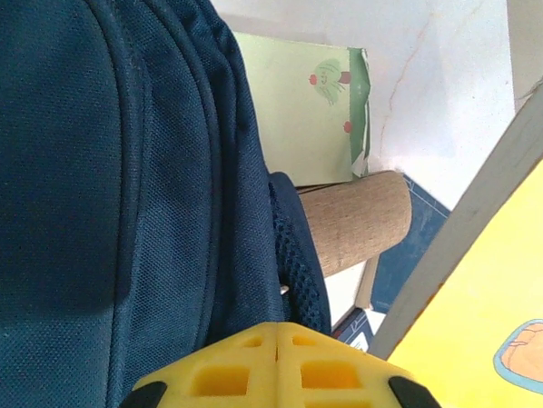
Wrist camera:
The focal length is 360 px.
depth reading for the spot at [375, 108]: 30.2 centimetres
z offset the spot at [460, 174] from the spot at [219, 358]: 33.6 centimetres
depth reading for the spot at [468, 123]: 40.9 centimetres
the spot at [424, 114] distance from lens: 35.1 centimetres
distance the spot at [375, 108] to the spot at [468, 123]: 17.6 centimetres
